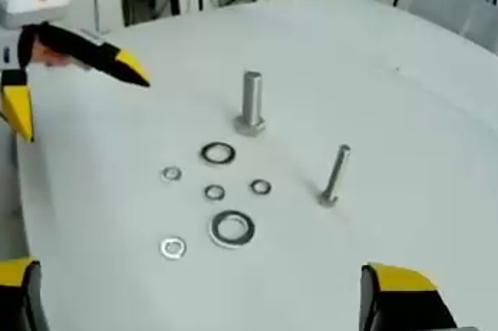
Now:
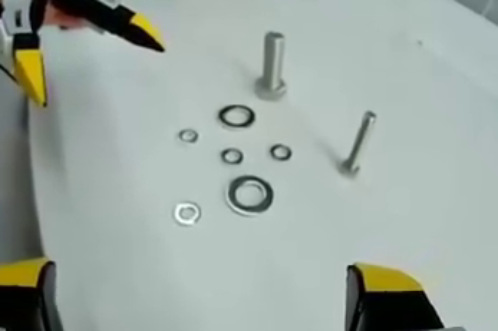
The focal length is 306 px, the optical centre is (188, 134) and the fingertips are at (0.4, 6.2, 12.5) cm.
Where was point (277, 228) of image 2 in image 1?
[259, 260]
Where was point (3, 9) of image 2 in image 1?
out of view
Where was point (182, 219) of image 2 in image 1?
[168, 253]
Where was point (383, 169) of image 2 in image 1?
[362, 199]
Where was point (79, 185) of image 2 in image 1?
[68, 219]
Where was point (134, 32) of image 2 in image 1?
[119, 68]
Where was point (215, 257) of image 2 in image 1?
[201, 289]
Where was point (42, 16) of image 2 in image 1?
[30, 53]
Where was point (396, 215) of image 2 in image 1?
[375, 242]
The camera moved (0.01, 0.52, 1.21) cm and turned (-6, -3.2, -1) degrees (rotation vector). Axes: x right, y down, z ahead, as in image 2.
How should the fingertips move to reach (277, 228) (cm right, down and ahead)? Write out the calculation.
Match in image 1: (259, 260)
Lens distortion: too large to triangulate
Estimated depth ~ 19.7 cm
Right of the camera ~ 6.1 cm
Down from the camera ~ 6.5 cm
From the fingertips = (right, down, depth) - fingertips = (6.1, 6.5, 19.7) - (0.4, 6.2, 12.5) = (5.7, 0.3, 7.2) cm
Is that point where the fingertips would close? no
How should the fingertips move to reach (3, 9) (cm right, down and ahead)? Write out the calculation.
Match in image 1: out of view, so can't triangulate
Estimated depth ~ 21.9 cm
Right of the camera ~ -16.5 cm
Down from the camera ~ -11.2 cm
From the fingertips = (right, down, depth) - fingertips = (-16.5, -11.2, 21.9) - (0.4, 6.2, 12.5) = (-16.9, -17.4, 9.4) cm
Is that point where the fingertips would close? no
